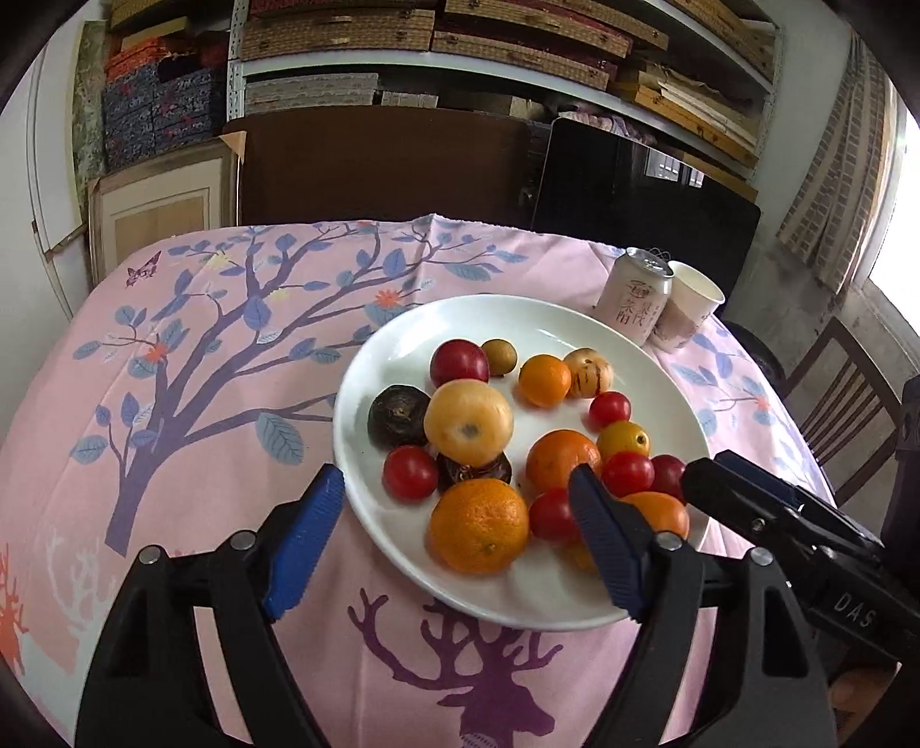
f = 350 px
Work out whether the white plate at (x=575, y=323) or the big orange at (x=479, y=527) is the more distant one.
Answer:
The white plate.
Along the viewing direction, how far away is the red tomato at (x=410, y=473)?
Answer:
6.7 inches.
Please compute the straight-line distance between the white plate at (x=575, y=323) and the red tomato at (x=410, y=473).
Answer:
8.0 inches.
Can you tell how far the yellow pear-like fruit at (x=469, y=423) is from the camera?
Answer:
6.3 inches.
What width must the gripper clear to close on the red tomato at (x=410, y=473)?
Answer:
1.1 inches.
